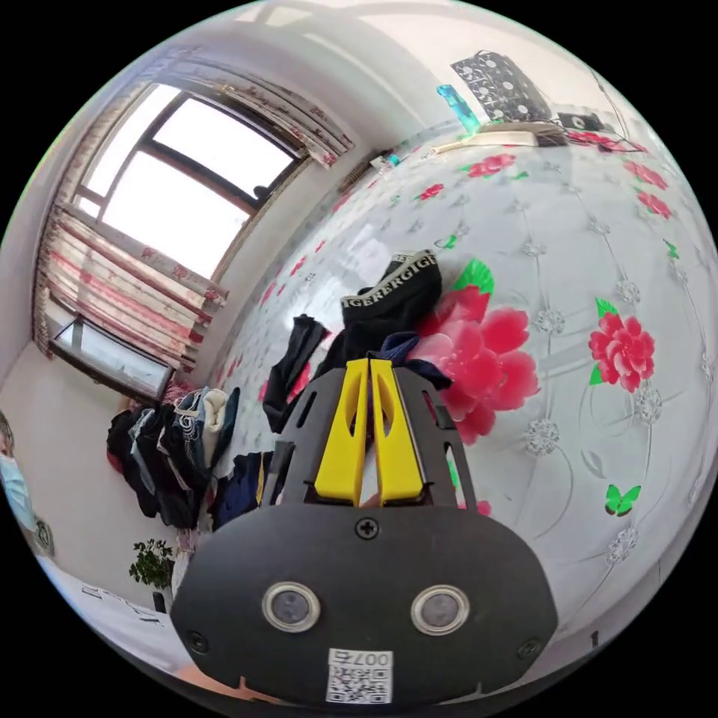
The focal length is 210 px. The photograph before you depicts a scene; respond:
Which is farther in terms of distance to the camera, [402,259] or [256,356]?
[256,356]

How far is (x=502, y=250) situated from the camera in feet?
0.931

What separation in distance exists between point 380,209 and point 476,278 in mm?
664

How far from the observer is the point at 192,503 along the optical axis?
914 millimetres

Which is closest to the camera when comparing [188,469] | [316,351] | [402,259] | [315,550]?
[315,550]

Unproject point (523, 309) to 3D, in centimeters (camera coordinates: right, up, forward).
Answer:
(23.3, 7.6, 23.2)

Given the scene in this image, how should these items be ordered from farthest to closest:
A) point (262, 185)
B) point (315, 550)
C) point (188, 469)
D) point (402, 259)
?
point (262, 185), point (188, 469), point (402, 259), point (315, 550)

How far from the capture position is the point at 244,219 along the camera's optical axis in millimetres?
1621

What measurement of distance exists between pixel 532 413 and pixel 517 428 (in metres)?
0.024

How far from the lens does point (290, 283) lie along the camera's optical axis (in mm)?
1141

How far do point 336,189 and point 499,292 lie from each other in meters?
2.021

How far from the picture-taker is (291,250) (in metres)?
1.620

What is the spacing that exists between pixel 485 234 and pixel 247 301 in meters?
2.118

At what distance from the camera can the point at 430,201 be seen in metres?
0.507

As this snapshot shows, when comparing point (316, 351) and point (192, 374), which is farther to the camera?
point (192, 374)

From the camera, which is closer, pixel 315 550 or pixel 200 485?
pixel 315 550

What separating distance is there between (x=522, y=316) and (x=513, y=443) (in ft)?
0.550

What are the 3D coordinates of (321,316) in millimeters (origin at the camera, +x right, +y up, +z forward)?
(-110, 151, 650)

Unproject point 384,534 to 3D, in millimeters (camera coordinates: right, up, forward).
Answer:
(7, -43, 43)

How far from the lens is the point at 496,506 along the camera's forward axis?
16.8cm

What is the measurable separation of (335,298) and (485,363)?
503mm

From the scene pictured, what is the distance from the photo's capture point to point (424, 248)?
434 mm

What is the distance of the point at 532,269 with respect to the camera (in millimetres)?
235
